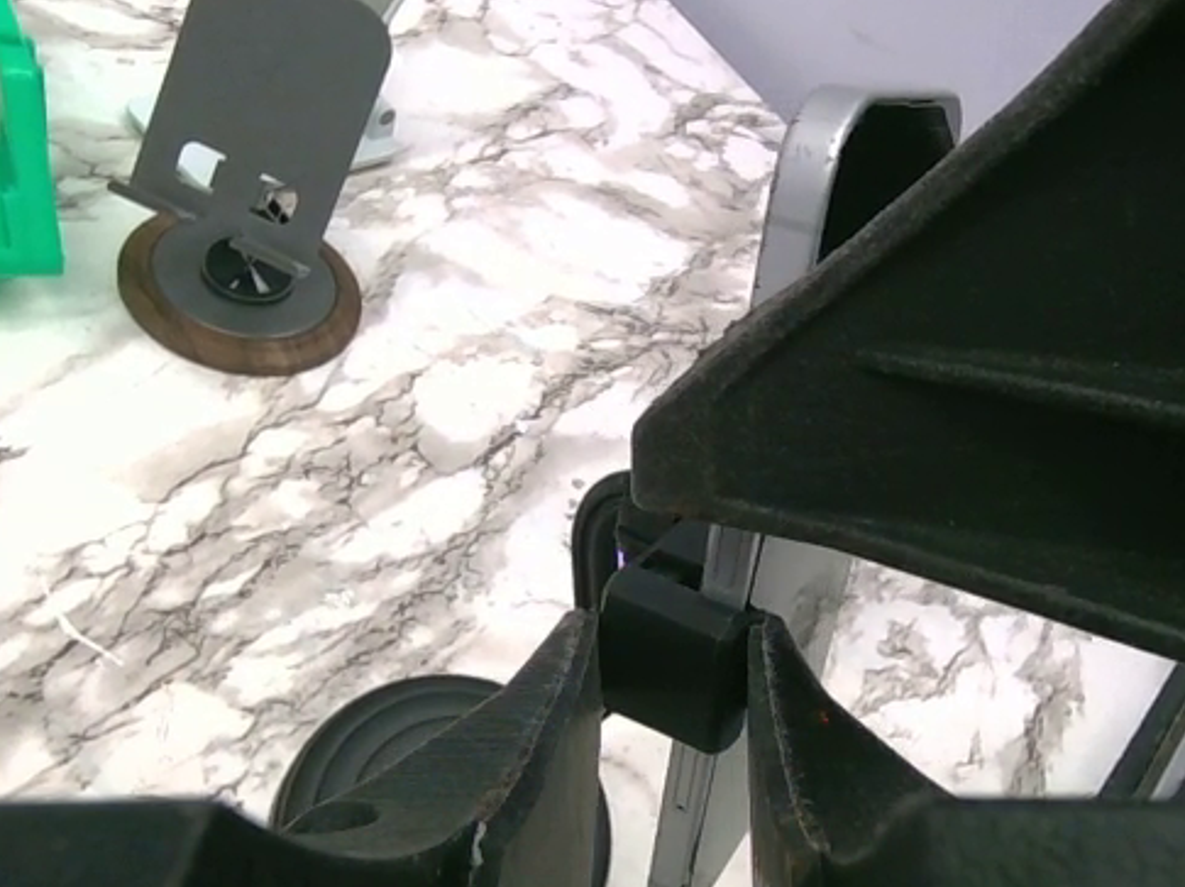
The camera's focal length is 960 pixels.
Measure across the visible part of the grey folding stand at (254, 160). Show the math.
Real size ≈ 7.2 cm
Opposite edges: (143, 146), (349, 172)
Apparent size = √((349 − 143)² + (172 − 146)²) = 208 px
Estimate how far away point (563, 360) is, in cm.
47.5
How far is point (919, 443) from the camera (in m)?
0.110
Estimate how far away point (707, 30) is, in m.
0.766
